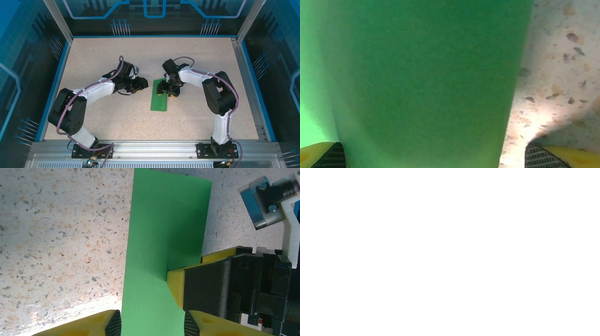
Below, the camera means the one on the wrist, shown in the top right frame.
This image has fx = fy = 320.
* **vertical aim offset for the paper at [418, 3], gripper frame (centimetres; count up as positive):** 4.9
* **the paper at [418, 3] L-R distance from jaws (centimetres; count right as positive):** -0.5
